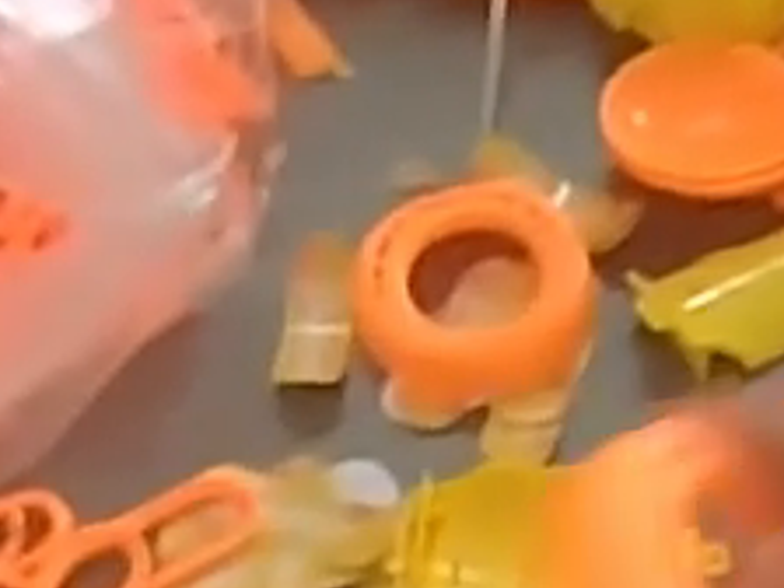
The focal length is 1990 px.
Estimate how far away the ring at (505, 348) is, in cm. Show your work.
Edges: (350, 297), (596, 297)
Actual span: about 6.0 cm
Apparent span = 596 - 350 = 246 px
Depth = focal length * actual span / apparent span = 1990 * 6.0 / 246 = 48.5 cm
